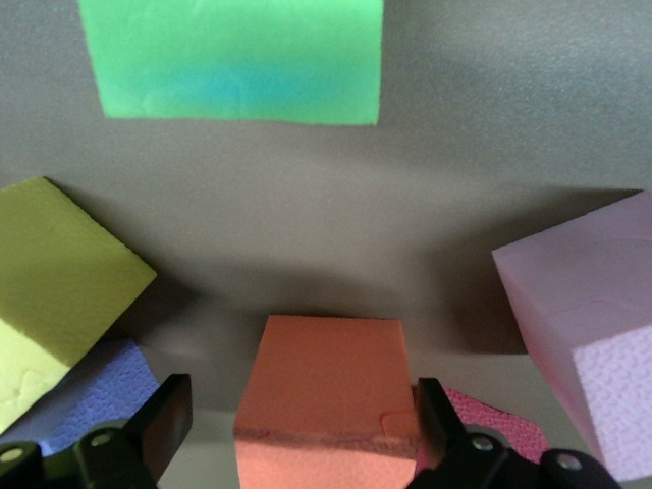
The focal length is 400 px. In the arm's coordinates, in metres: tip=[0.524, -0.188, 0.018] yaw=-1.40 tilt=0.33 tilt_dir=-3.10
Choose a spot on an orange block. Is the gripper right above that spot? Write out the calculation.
Orange block: pixel (326, 391)
Spot straight below the gripper: (304, 398)
Gap right in the image ~ 0.010 m
Gap up in the image ~ 0.022 m
Image right, in the arm's axes = (cos(yaw), sin(yaw)) = (cos(-1.40), sin(-1.40)) = (0.170, -0.985)
Image up, in the arm's axes = (-sin(yaw), cos(yaw)) = (0.985, 0.170)
Move = gap right * image right + gap up * image up = 0.010 * (0.170, -0.985) + 0.022 * (0.985, 0.170) = (0.023, -0.006) m
Goal = tip + move = (0.524, -0.188) + (0.023, -0.006) = (0.547, -0.194) m
Distance to move = sqrt(0.023**2 + (-0.006)**2) = 0.024 m
Lined up (within 0.02 m)? 0.024 >= 0.02, so no
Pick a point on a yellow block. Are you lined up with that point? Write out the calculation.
Yellow block: pixel (55, 280)
Spot straight below the gripper: (304, 398)
Gap right in the image ~ -0.081 m
Gap up in the image ~ 0.062 m
Image right, in the arm's axes = (cos(yaw), sin(yaw)) = (cos(-1.40), sin(-1.40)) = (0.170, -0.985)
Image up, in the arm's axes = (-sin(yaw), cos(yaw)) = (0.985, 0.170)
Move = gap right * image right + gap up * image up = -0.081 * (0.170, -0.985) + 0.062 * (0.985, 0.170) = (0.047, 0.090) m
Goal = tip + move = (0.524, -0.188) + (0.047, 0.090) = (0.571, -0.098) m
Distance to move = sqrt(0.047**2 + 0.090**2) = 0.102 m
Lined up (within 0.02 m)? 0.102 >= 0.02, so no
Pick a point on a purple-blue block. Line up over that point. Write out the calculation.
Purple-blue block: pixel (93, 391)
Spot straight below the gripper: (304, 398)
Gap right in the image ~ -0.085 m
Gap up in the image ~ 0.008 m
Image right, in the arm's axes = (cos(yaw), sin(yaw)) = (cos(-1.40), sin(-1.40)) = (0.170, -0.985)
Image up, in the arm's axes = (-sin(yaw), cos(yaw)) = (0.985, 0.170)
Move = gap right * image right + gap up * image up = -0.085 * (0.170, -0.985) + 0.008 * (0.985, 0.170) = (-0.007, 0.085) m
Goal = tip + move = (0.524, -0.188) + (-0.007, 0.085) = (0.517, -0.103) m
Distance to move = sqrt((-0.007)**2 + 0.085**2) = 0.085 m
Lined up before moving (within 0.02 m)? 0.085 >= 0.02, so no
